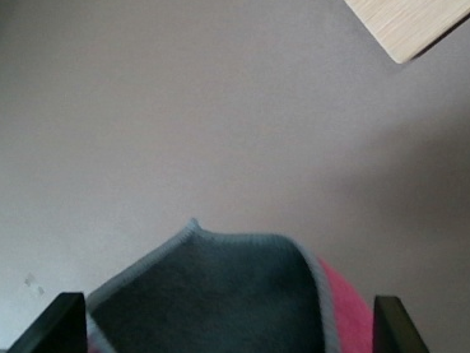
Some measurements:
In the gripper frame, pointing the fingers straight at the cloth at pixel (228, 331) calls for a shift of 0.5 cm left and 2.9 cm down.
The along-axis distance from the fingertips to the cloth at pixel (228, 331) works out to 3.6 cm.
